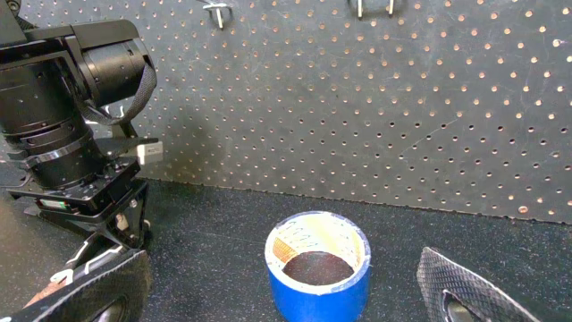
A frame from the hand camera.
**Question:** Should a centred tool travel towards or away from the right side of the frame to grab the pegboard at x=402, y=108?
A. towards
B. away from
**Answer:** A.

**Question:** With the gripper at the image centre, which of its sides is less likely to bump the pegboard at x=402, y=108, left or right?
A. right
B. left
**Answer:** B.

